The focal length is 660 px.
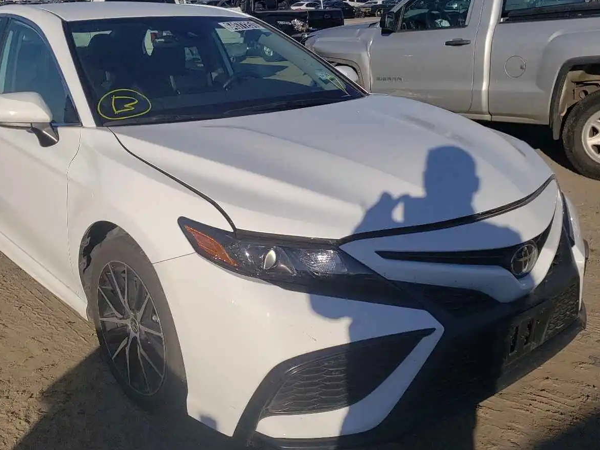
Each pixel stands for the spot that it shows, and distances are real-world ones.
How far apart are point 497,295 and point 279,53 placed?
2212 millimetres

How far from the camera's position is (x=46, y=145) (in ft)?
9.92

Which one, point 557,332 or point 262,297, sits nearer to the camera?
point 262,297

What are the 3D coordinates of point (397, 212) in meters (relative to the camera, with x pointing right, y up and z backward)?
(0.33, 0.04, -2.31)

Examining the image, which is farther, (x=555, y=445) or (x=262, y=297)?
(x=555, y=445)

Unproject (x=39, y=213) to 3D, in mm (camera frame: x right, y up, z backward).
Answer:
(-1266, 57, -3156)

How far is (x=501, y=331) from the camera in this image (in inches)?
91.2

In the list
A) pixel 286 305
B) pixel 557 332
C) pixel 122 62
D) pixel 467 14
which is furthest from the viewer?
pixel 467 14

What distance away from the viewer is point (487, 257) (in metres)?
2.32

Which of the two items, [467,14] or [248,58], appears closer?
[248,58]

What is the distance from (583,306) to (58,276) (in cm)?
240

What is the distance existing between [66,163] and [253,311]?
1298 millimetres

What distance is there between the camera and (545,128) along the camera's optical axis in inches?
315

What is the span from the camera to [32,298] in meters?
3.98

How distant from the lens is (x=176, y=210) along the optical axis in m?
2.35

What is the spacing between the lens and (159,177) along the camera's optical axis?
248cm

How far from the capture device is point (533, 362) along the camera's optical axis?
2.54 metres

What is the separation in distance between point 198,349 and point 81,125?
1260mm

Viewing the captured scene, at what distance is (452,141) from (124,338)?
1.65 meters

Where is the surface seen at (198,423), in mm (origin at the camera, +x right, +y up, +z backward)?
(-368, -717, -2380)

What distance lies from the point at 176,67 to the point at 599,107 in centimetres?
414

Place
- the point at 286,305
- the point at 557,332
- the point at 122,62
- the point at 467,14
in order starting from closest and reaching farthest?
the point at 286,305, the point at 557,332, the point at 122,62, the point at 467,14

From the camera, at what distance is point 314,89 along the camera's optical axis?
11.9 ft
